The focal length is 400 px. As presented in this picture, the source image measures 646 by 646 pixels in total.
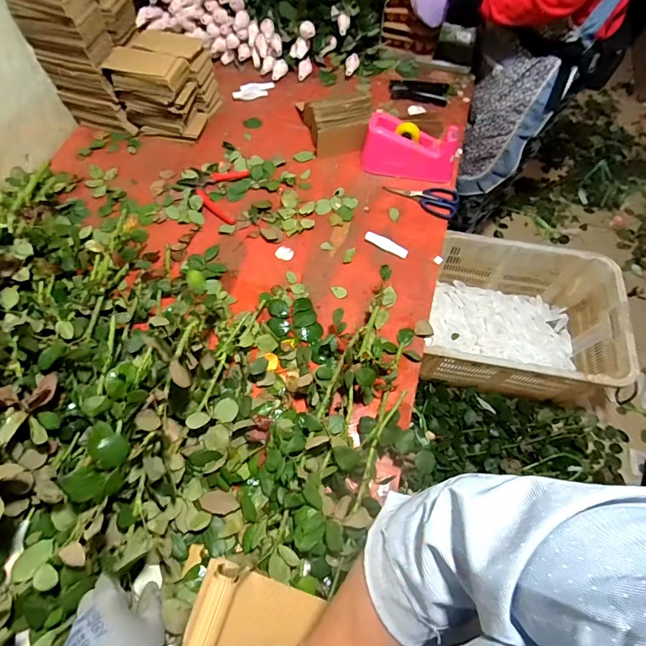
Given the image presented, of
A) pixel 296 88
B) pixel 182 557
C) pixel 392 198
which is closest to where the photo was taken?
pixel 182 557

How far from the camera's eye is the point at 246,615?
2.977 ft

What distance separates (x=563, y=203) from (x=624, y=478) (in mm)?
1368

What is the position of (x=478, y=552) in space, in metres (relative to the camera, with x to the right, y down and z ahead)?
(0.100, 0.147, 0.259)

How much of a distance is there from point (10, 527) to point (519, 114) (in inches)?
54.02

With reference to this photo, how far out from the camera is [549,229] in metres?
1.979

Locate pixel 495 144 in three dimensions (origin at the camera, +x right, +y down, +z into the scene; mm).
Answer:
(508, -527, 1194)

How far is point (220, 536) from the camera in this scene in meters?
0.554

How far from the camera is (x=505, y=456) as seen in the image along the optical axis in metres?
1.357

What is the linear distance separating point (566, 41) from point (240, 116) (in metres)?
0.801

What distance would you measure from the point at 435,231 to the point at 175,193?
564mm

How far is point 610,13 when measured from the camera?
0.911 m

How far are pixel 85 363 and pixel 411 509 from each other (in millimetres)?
531

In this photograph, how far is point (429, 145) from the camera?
0.902 meters

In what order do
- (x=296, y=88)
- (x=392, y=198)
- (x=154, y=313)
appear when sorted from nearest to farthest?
1. (x=154, y=313)
2. (x=392, y=198)
3. (x=296, y=88)

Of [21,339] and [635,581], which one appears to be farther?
[21,339]

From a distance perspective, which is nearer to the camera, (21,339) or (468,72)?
(21,339)

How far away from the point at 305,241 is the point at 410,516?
2.000 feet

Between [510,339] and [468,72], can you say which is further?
[510,339]

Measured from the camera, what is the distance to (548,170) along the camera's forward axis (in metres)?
2.203

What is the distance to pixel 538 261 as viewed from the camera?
1.505m

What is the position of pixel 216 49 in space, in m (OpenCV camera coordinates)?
(-0.290, -0.742, 1.098)

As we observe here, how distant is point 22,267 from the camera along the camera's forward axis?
0.656 metres
